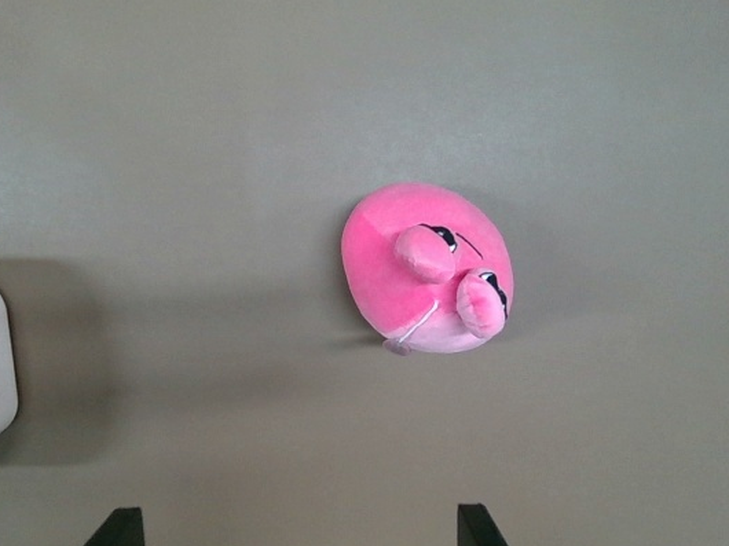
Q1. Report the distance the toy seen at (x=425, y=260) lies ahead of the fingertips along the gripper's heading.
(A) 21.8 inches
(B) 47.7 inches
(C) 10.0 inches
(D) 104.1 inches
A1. (C) 10.0 inches

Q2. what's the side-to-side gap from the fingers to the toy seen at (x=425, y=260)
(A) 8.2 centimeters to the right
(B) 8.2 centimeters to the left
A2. (A) 8.2 centimeters to the right

